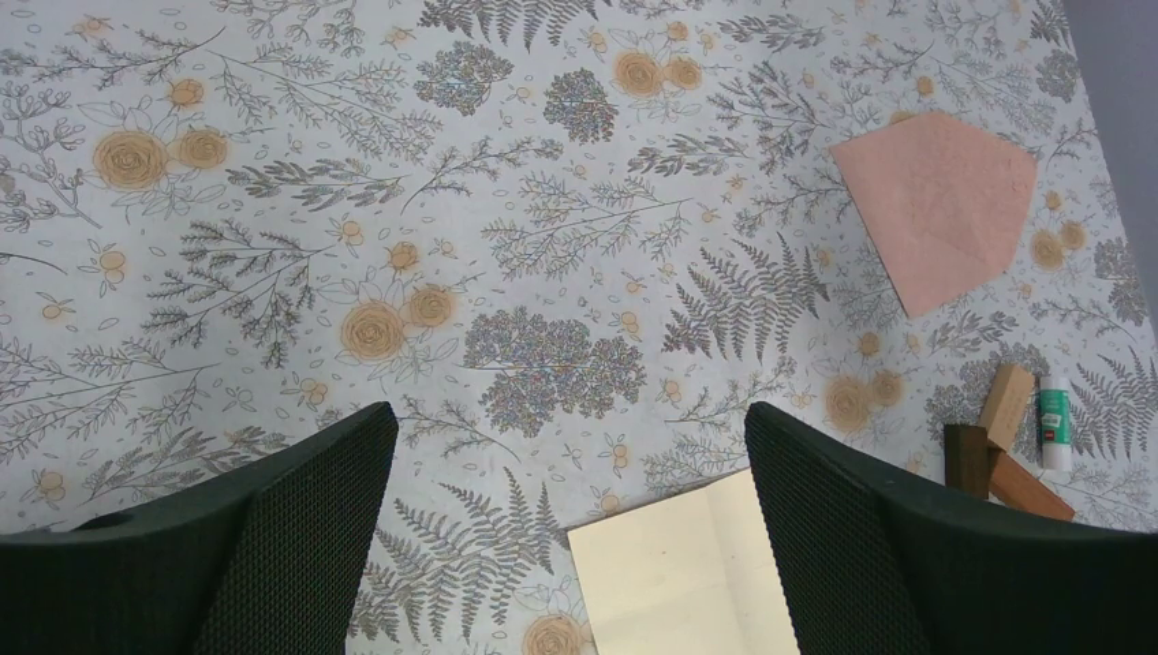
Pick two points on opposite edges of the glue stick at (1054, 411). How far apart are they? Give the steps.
Actual size ~ 8.0 cm
Edge pixels: (1053, 376), (1056, 469)
Size in the image = sqrt((1056 - 1053)**2 + (469 - 376)**2) = 93 px
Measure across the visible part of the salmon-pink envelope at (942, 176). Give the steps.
Actual size ~ 16.4 cm
Edge pixels: (915, 117), (990, 279)
Size in the image = sqrt((990 - 915)**2 + (279 - 117)**2) = 179 px
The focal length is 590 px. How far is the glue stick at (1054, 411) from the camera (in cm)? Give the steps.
Depth = focal length * actual size / size in the image = 590 * 8.0 / 93 = 50.8 cm
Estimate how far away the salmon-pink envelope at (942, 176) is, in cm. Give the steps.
Depth = focal length * actual size / size in the image = 590 * 16.4 / 179 = 54.1 cm
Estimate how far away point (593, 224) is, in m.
0.44
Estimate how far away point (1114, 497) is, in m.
0.53
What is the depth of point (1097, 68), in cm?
62.9
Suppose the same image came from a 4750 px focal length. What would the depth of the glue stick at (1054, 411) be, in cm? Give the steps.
Depth = focal length * actual size / size in the image = 4750 * 8.0 / 93 = 408.6 cm
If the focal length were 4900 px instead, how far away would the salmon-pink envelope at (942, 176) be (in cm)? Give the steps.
Depth = focal length * actual size / size in the image = 4900 * 16.4 / 179 = 448.9 cm
